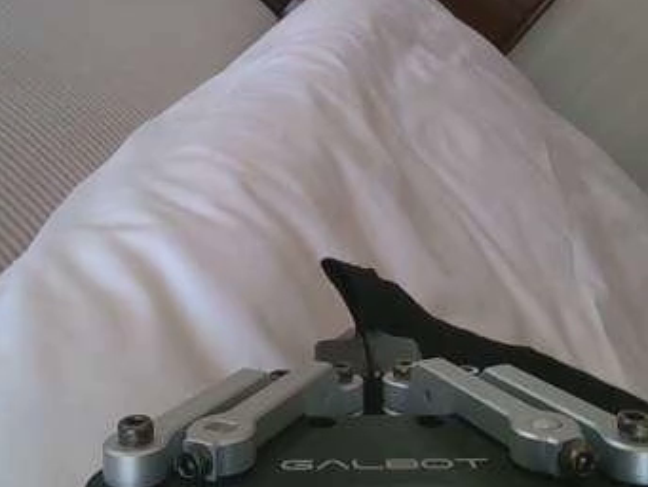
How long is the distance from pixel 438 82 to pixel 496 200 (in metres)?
0.262

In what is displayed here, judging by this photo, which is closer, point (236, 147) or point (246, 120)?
point (236, 147)

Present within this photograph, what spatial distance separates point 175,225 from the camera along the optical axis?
34.2 centimetres

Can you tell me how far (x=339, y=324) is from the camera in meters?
0.348

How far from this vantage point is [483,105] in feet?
2.951

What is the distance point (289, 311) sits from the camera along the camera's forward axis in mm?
323

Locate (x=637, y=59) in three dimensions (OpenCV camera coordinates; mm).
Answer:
(1360, -795, 3190)

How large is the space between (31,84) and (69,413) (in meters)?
0.509

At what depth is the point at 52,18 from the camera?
76.3cm

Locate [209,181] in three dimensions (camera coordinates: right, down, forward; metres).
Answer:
(-0.059, -0.032, 0.388)

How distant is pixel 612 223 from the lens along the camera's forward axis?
2.964 ft

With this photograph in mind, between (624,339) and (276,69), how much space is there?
1.198ft

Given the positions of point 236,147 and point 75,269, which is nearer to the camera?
point 75,269

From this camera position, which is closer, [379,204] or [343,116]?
[379,204]

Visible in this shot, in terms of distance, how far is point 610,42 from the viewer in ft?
10.413

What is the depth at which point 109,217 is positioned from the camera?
0.348 meters

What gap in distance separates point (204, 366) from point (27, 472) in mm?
79

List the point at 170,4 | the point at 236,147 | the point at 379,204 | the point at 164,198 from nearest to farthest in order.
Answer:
1. the point at 164,198
2. the point at 236,147
3. the point at 379,204
4. the point at 170,4

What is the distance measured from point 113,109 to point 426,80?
35.9 centimetres

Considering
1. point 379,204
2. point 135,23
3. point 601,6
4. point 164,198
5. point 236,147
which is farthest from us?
point 601,6

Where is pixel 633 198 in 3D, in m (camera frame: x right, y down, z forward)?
(0.467, -0.068, 1.129)

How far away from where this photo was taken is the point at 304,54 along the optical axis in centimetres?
70.9

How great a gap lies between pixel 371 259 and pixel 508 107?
0.621 meters
